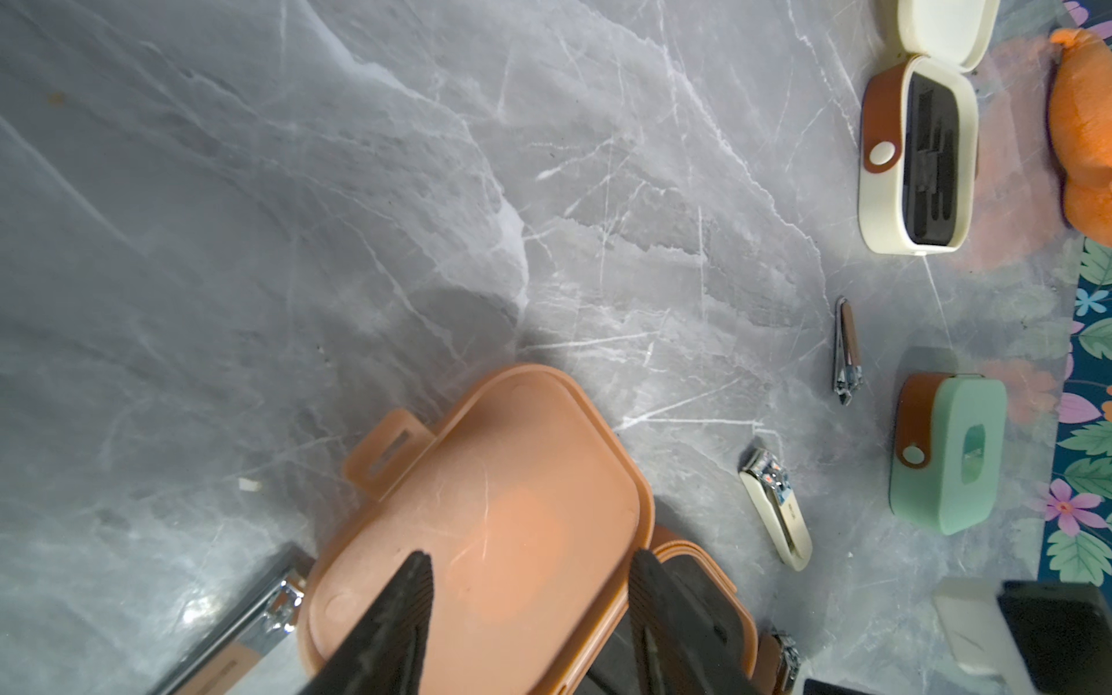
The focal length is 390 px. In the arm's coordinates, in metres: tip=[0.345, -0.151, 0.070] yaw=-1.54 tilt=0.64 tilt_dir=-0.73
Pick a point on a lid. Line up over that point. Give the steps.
Lid: pixel (481, 517)
Going straight down, the gripper lands at: (484, 507)
Error right in the image ≈ -0.001 m
Error up in the image ≈ -0.003 m
Image right, in the arm's axes = (cos(yaw), sin(yaw)) = (cos(-1.54), sin(-1.54)) = (0.031, -1.000)
Image up, in the arm's axes = (-sin(yaw), cos(yaw)) = (1.000, 0.031)
Move = error right * image right + error up * image up = -0.001 * (0.031, -1.000) + (-0.003) * (1.000, 0.031) = (-0.003, 0.001) m
Goal = tip + move = (0.345, -0.151) + (-0.003, 0.001) = (0.342, -0.150) m
Length of the move = sqrt((-0.003)^2 + 0.001^2) = 0.003 m
Lined up before the move (within 0.02 m)? 0.003 < 0.02, so yes
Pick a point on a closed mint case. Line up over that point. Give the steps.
Closed mint case: pixel (956, 445)
Going straight down, the gripper lands at: (484, 507)
Error right in the image ≈ 0.347 m
Error up in the image ≈ -0.018 m (as if seen from straight overhead; perspective puts the point's pixel above the landing spot)
Image right, in the arm's axes = (cos(yaw), sin(yaw)) = (cos(-1.54), sin(-1.54)) = (0.031, -1.000)
Image up, in the arm's axes = (-sin(yaw), cos(yaw)) = (1.000, 0.031)
Move = error right * image right + error up * image up = 0.347 * (0.031, -1.000) + (-0.018) * (1.000, 0.031) = (-0.007, -0.348) m
Goal = tip + move = (0.345, -0.151) + (-0.007, -0.348) = (0.338, -0.499) m
Length of the move = sqrt((-0.007)^2 + (-0.348)^2) = 0.348 m
Lined up before the move (within 0.02 m)? 0.348 >= 0.02, so no
